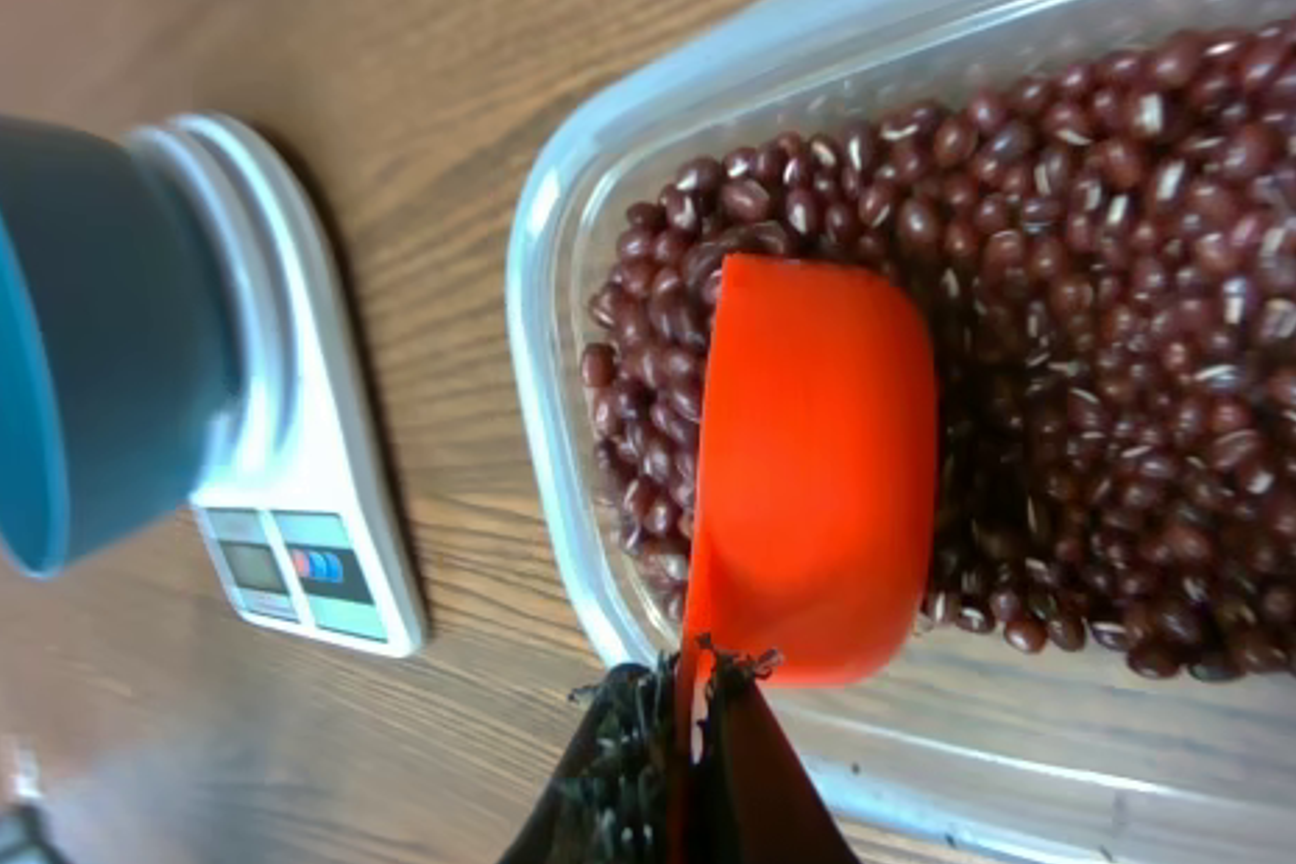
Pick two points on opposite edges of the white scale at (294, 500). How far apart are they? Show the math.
Physical size: about 21.6 cm
Endpoints: (196, 115), (329, 642)
Size in pixels = sqrt((329 - 196)^2 + (642 - 115)^2) = 544 px
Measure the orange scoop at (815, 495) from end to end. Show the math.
Physical size: about 5.6 cm
Endpoints: (799, 684), (835, 268)
Size in pixels = sqrt((835 - 799)^2 + (684 - 268)^2) = 418 px
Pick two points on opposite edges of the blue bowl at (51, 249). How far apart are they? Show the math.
Physical size: about 13.8 cm
Endpoints: (9, 118), (138, 527)
Size in pixels = sqrt((138 - 9)^2 + (527 - 118)^2) = 429 px
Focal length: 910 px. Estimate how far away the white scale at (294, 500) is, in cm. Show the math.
Distance = focal length * physical size / size in pixels = 910 * 21.6 / 544 = 36.1 cm
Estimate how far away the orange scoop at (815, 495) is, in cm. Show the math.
Distance = focal length * physical size / size in pixels = 910 * 5.6 / 418 = 12.2 cm
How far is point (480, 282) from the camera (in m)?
0.288
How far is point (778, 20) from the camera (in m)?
0.117
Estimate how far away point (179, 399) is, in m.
0.298
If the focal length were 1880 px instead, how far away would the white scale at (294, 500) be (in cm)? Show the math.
Distance = focal length * physical size / size in pixels = 1880 * 21.6 / 544 = 74.6 cm
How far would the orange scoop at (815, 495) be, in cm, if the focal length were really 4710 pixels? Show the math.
Distance = focal length * physical size / size in pixels = 4710 * 5.6 / 418 = 63.1 cm
